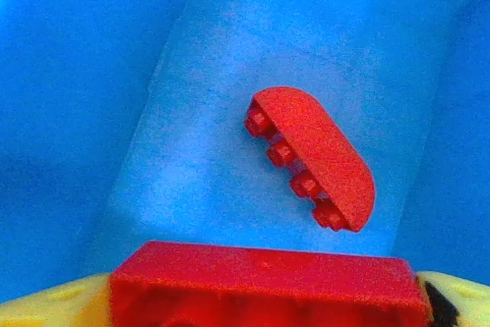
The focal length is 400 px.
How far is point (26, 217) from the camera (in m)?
0.10
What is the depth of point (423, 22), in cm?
19.2
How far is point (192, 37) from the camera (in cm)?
17.9
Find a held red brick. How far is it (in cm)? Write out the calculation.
Position in the image: (266, 295)
Edges: (111, 314), (427, 314)
Size in the image = 427 − 111 = 316 px
True size ≈ 6.2 cm
Distance from the camera = focal length × true size / size in the image = 400 × 6.2 / 316 = 7.8 cm
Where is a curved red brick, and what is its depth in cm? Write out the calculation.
Position in the image: (313, 158)
Edges: (263, 90), (365, 225)
Size in the image = √((365 − 263)² + (225 − 90)²) = 169 px
True size ≈ 6.2 cm
Distance from the camera = focal length × true size / size in the image = 400 × 6.2 / 169 = 14.7 cm
